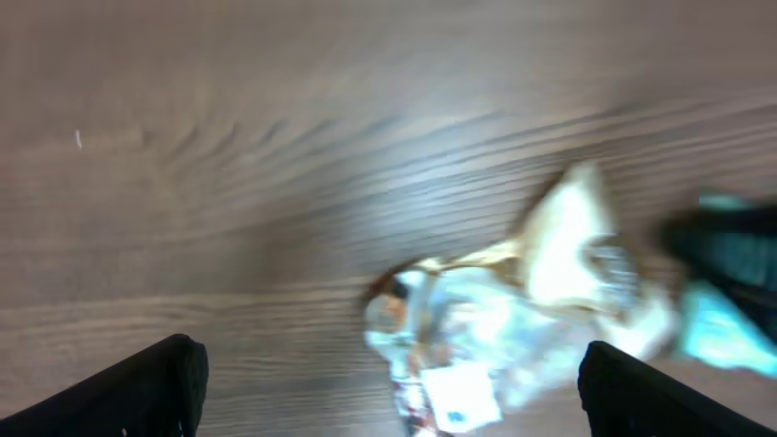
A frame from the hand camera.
> Looking at the image, how far left or right of the fingertips is the bag at (522, 317)?
1. right 92 mm
2. left 92 mm
1.
> How far does the hand have to reach forward to get level with the bag at (522, 317)?
1. 144 mm
2. 316 mm
3. 691 mm
4. 1513 mm
1.
